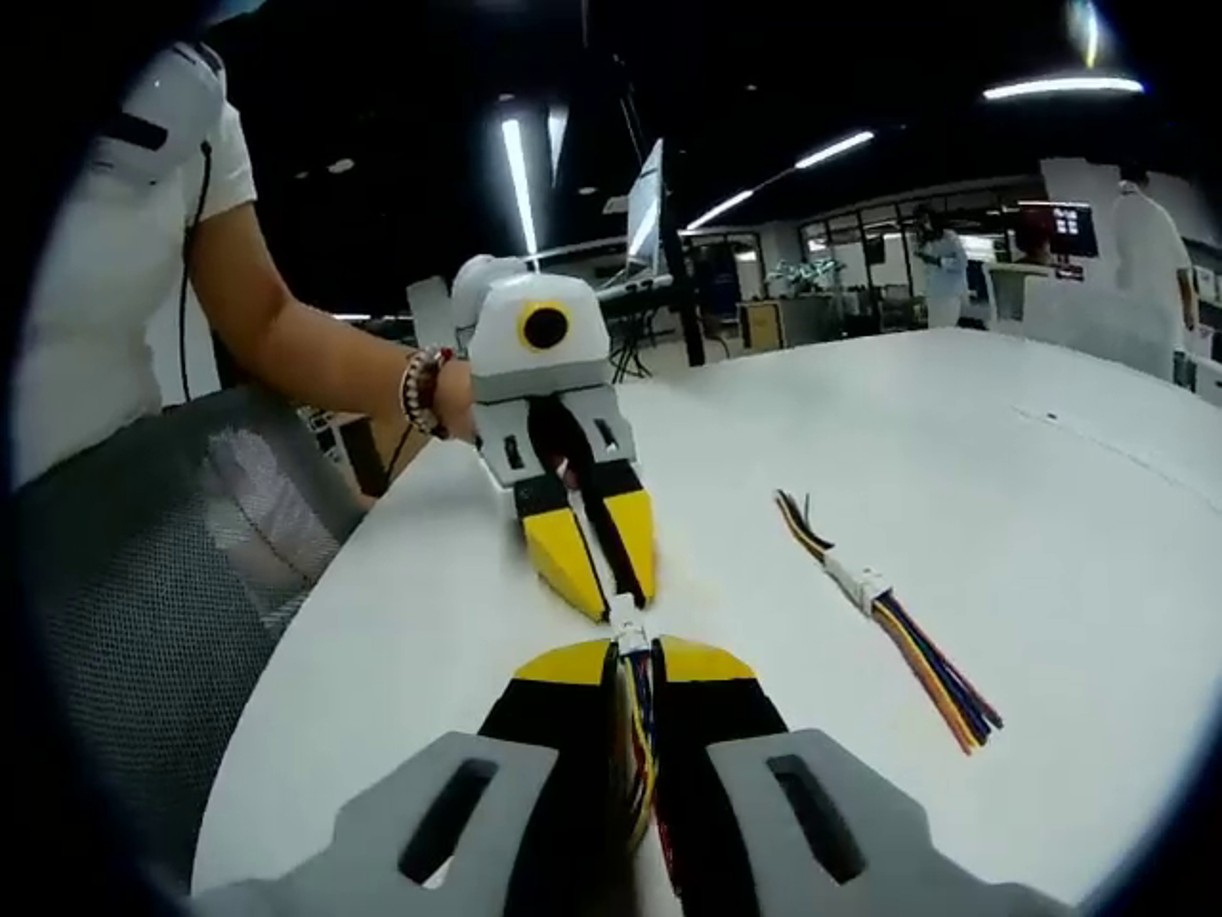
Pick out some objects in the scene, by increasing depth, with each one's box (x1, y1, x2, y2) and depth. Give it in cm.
computer monitor: [626, 139, 663, 277], 63.2 cm
computer monitor: [863, 235, 886, 266], 360.2 cm

